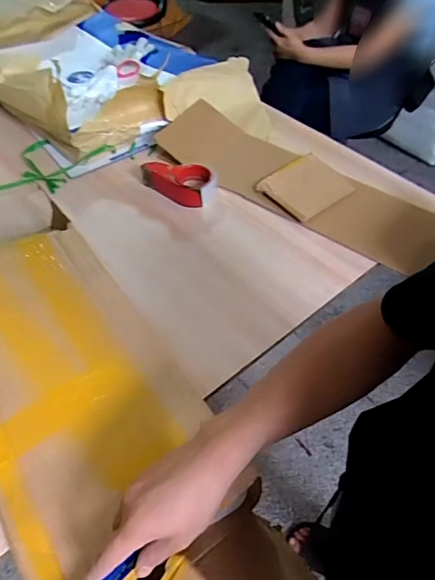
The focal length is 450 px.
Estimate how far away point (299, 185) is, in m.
1.019
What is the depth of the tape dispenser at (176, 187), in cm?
105.7
